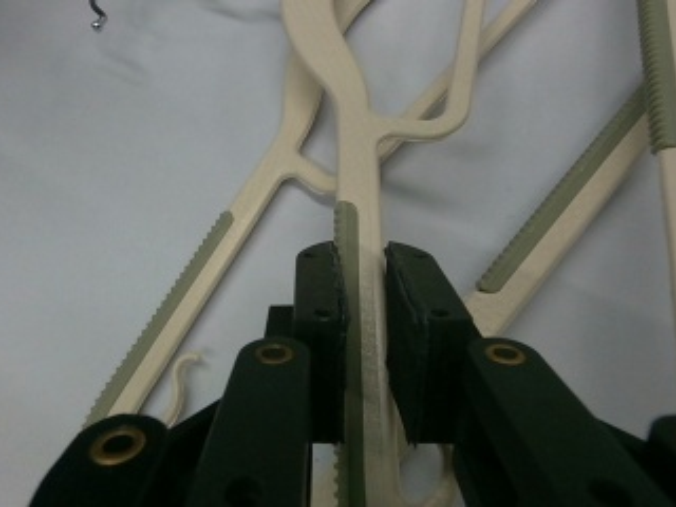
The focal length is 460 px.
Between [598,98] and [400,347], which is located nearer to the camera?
[400,347]

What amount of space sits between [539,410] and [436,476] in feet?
0.135

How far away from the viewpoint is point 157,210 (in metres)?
0.154

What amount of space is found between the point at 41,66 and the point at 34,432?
0.507ft

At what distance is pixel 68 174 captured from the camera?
16.7 centimetres

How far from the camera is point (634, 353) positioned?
0.115 meters

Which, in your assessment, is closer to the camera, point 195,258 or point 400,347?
point 400,347

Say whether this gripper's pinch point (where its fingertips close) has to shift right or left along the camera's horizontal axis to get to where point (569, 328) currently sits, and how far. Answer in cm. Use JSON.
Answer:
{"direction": "right", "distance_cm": 5.5}

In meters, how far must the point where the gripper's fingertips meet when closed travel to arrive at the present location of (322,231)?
0.031

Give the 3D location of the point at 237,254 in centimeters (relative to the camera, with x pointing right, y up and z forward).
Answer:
(-3.1, 0.0, 14.2)

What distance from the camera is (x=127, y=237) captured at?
5.96 inches

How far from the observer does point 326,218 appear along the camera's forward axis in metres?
0.142

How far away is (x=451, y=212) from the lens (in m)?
0.138

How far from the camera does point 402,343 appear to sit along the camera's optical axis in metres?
0.081

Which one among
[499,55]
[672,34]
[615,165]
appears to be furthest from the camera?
[499,55]

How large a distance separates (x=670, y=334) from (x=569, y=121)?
6.8 centimetres

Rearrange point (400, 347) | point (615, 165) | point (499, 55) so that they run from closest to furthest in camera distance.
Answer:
point (400, 347) < point (615, 165) < point (499, 55)

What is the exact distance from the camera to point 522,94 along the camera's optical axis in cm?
15.1

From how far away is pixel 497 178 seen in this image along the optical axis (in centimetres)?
14.0

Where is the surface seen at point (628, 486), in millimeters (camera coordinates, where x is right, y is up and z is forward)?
(29, -23, 46)

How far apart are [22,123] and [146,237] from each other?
8.7 cm

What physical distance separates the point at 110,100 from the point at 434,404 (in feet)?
0.564

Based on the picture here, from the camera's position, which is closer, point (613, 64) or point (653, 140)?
point (653, 140)

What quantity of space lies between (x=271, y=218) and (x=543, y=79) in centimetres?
10.0

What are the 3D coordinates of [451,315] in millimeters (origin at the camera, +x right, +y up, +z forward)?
(18, -10, 73)

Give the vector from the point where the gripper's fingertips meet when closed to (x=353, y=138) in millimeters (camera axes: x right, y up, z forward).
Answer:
(-1, 35, 1)

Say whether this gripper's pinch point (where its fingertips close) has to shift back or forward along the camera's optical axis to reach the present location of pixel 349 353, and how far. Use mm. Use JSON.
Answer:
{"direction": "back", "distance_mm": 26}
